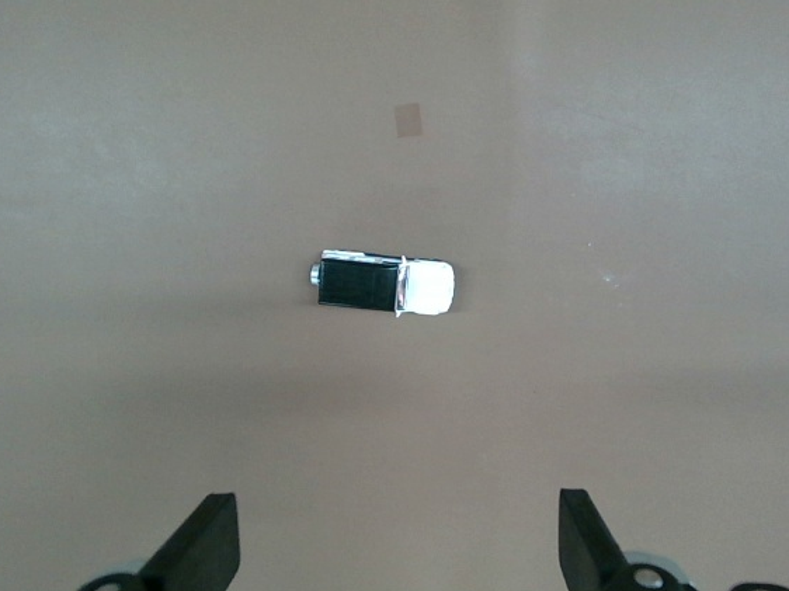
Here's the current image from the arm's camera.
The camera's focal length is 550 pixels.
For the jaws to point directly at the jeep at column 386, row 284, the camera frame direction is up.
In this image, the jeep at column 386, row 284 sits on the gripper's left.
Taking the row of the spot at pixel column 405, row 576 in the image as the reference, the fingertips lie above it.
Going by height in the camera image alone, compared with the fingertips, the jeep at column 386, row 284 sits higher.
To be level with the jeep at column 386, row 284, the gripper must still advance 0.341 m.
